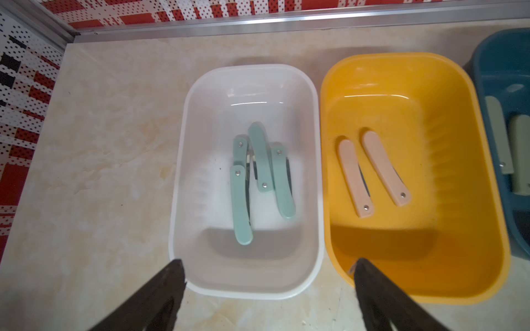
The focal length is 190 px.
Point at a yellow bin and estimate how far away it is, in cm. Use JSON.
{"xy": [435, 243], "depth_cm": 22.5}
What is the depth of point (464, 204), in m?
0.203
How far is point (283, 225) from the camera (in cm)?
24.9
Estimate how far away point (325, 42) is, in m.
0.305
